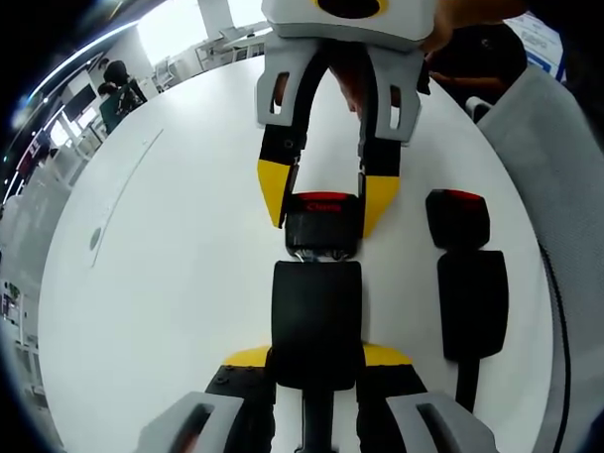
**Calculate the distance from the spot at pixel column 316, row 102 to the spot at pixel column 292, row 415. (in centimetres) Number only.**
34.9

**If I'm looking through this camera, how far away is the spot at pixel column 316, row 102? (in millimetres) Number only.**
267

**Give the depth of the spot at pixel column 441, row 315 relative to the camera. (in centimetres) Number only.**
11.0

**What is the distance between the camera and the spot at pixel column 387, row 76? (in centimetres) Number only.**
8.8

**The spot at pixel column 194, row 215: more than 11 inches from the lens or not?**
No

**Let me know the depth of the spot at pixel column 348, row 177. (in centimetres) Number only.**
18.5

